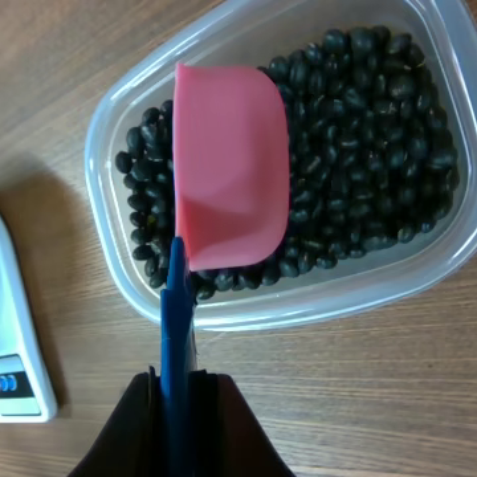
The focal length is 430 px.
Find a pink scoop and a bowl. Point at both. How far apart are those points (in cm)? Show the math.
Pink scoop: at (231, 125), depth ~ 13.0 cm
Bowl: at (251, 31), depth ~ 16.3 cm
Difference across the image ~ 4.6 cm
Depth difference = 16.3 - 13.0 = 3.3 cm
Distance = sqrt(difference across the image**2 + depth difference**2) = sqrt(4.6**2 + 3.3**2) = 5.7 cm
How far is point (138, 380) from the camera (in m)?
0.085
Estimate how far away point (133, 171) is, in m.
0.205
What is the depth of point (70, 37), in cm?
30.7
